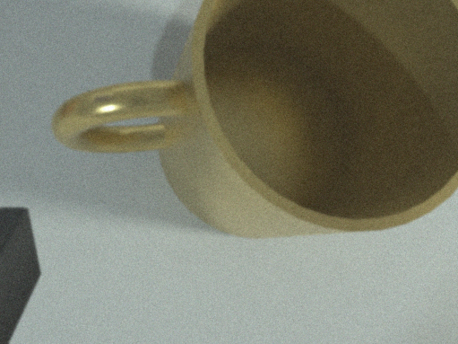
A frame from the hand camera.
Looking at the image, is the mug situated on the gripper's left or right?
Right, no doubt.
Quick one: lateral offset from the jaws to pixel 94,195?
About 0.067 meters to the left, I think.
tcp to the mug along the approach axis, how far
The mug: 0.144 meters.
